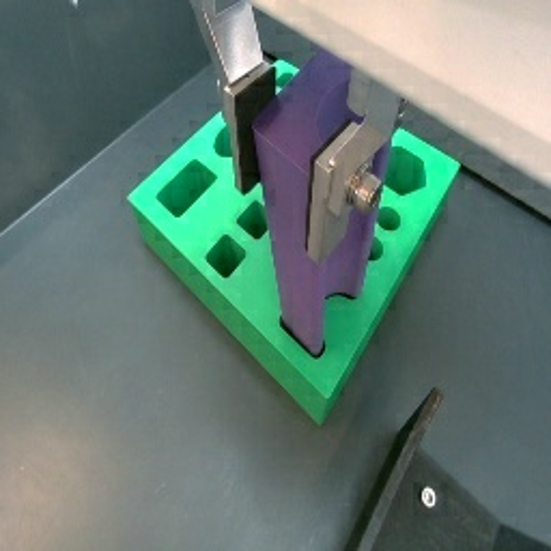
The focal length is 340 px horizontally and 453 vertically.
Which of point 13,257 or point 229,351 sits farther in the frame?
point 13,257

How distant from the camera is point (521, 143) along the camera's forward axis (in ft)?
0.210

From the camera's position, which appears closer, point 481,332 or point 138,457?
point 138,457

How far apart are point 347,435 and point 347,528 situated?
0.049m

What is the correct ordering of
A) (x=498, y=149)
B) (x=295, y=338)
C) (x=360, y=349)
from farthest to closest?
(x=360, y=349), (x=295, y=338), (x=498, y=149)

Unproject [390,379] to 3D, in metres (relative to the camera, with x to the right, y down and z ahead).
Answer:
(0.104, 0.067, 0.286)

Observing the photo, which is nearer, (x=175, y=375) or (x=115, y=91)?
(x=175, y=375)

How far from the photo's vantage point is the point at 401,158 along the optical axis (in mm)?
345

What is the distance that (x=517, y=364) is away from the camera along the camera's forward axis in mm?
289

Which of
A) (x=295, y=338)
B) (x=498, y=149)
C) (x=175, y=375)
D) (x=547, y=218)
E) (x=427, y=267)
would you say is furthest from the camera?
(x=547, y=218)

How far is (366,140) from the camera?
0.121m

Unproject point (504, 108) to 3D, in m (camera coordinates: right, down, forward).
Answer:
(0.045, -0.024, 0.064)

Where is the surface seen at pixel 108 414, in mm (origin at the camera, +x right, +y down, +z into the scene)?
(-134, 87, 278)

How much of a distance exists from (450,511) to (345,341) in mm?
117

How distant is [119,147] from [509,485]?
47.5 centimetres

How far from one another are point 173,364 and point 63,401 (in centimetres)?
9.4

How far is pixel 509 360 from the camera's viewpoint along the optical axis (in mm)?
291

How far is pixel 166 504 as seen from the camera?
0.814 feet

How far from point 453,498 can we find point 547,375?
0.126m

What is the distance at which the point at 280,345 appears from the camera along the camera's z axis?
24.8 centimetres

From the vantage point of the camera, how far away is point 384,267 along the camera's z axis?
10.87 inches

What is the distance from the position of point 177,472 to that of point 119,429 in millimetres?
57

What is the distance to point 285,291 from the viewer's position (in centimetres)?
20.5
